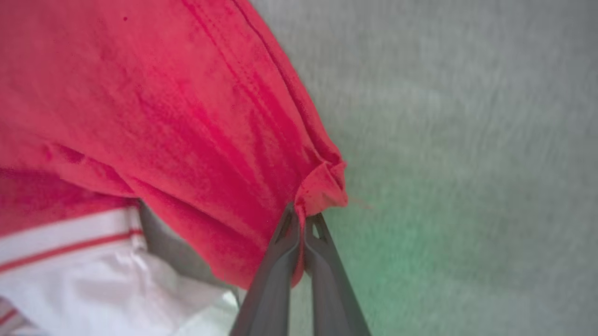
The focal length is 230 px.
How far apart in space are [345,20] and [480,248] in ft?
0.431

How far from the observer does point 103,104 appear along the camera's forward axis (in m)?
0.120

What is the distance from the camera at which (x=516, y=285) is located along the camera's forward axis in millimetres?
116

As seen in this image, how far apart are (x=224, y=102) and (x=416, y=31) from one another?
0.100 m

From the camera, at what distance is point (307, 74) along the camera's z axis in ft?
0.368

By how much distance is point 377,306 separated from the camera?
12.0 centimetres

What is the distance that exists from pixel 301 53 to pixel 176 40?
0.064m

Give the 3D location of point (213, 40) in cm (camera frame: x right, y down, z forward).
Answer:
(-4.3, -6.4, 11.7)

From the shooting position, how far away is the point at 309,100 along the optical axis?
0.113m

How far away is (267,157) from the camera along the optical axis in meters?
0.121

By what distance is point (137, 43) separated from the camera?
0.117 meters

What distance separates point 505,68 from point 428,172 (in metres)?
0.062

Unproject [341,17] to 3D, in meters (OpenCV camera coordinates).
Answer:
(0.021, -0.070, 0.108)

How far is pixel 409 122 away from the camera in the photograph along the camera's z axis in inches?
4.34

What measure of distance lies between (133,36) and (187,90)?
0.036 metres

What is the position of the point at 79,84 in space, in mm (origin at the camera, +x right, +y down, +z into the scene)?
(-114, -43, 117)

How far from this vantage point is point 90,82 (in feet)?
0.397

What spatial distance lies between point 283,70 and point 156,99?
7.1cm
